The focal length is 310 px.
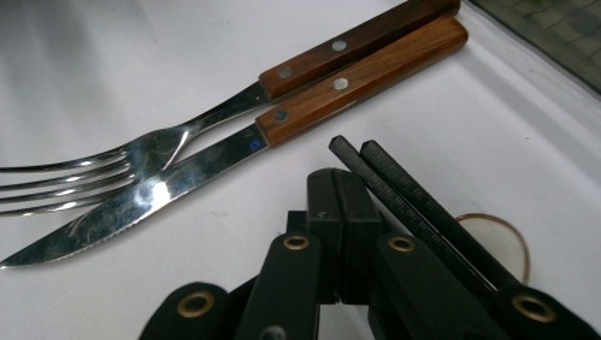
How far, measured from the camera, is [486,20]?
143mm

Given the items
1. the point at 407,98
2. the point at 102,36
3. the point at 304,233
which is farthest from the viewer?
the point at 102,36

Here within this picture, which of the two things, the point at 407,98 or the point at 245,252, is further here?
the point at 407,98

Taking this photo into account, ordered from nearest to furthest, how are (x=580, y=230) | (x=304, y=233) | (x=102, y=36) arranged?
(x=304, y=233), (x=580, y=230), (x=102, y=36)

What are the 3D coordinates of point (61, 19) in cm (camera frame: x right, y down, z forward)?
(-13.8, -8.8, 17.7)

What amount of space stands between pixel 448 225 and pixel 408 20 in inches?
3.88

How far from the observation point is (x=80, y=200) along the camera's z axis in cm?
11.9

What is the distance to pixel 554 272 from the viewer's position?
96 millimetres

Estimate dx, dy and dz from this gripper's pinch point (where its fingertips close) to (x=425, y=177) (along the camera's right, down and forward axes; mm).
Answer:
(38, -4, 1)

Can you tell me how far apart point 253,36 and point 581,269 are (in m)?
0.161

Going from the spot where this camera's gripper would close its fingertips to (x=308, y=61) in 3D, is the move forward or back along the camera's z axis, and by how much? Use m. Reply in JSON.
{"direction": "forward", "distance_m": 0.018}

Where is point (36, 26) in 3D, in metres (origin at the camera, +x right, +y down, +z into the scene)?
(-0.152, -0.083, 0.176)

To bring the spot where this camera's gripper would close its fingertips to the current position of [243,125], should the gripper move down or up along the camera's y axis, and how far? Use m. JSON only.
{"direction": "up", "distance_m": 0.025}

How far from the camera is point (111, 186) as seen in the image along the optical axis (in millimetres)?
121

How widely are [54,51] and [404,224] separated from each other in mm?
198

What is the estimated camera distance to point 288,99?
12.3cm

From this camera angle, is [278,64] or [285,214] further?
[278,64]

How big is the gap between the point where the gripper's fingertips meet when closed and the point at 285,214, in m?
0.017

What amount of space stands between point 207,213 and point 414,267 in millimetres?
80

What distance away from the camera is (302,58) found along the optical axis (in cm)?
13.2

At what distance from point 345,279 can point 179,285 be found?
0.206 ft

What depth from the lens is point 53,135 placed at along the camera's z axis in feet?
0.462

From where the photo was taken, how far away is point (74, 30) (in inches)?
6.76

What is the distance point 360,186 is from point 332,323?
1.62 inches

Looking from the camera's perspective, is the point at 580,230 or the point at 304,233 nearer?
the point at 304,233

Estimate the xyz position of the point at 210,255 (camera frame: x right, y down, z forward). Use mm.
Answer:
(-32, 30, 109)

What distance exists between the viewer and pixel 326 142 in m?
0.124
